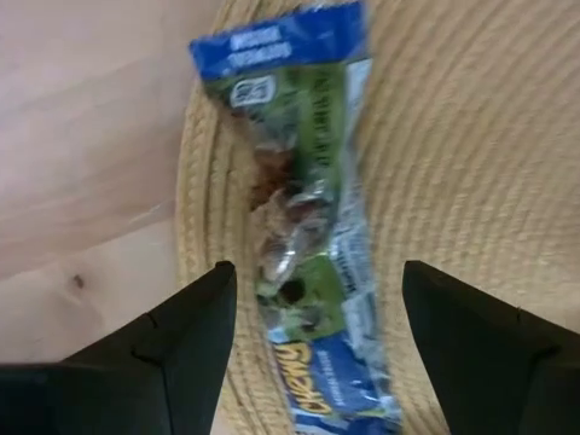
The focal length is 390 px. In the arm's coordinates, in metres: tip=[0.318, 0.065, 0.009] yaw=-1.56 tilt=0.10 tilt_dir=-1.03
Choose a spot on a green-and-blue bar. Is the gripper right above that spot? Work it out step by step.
Green-and-blue bar: pixel (313, 230)
Where the gripper would land: (329, 279)
Error right in the image ≈ -0.005 m
Error up in the image ≈ 0.015 m
Image right, in the arm's axes = (cos(yaw), sin(yaw)) = (cos(-1.56), sin(-1.56)) = (0.011, -1.000)
Image up, in the arm's axes = (-sin(yaw), cos(yaw)) = (1.000, 0.011)
Move = error right × image right + error up × image up = -0.005 × (0.011, -1.000) + 0.015 × (1.000, 0.011) = (0.015, 0.005) m
New position = tip + move = (0.318, 0.065) + (0.015, 0.005) = (0.333, 0.070) m
Distance to move = √(0.015² + 0.005²) = 0.016 m
Lined up (within 0.02 m)? 0.016 < 0.02, so yes
